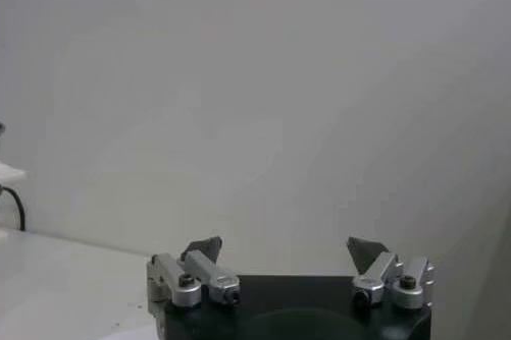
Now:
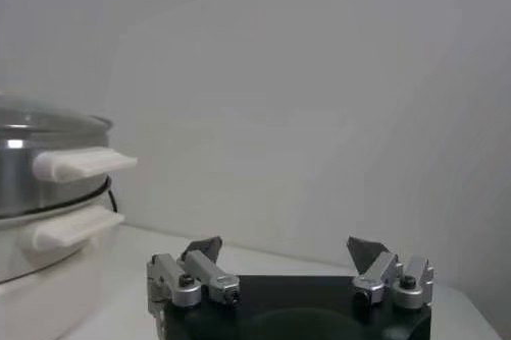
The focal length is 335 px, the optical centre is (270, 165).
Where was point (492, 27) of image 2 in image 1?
[401, 58]
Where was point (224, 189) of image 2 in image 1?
[143, 198]
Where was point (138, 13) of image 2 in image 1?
[54, 7]
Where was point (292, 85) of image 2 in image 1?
[216, 96]
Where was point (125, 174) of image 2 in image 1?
[35, 178]
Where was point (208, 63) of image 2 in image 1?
[130, 67]
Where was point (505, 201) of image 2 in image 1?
[408, 217]
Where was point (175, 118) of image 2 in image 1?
[93, 122]
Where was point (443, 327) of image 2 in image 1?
hidden
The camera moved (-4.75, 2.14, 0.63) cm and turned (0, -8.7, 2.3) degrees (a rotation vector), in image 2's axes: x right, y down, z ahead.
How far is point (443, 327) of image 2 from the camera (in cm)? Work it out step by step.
Same point in image 1: hidden, so can't triangulate
Depth ~ 45.6 cm
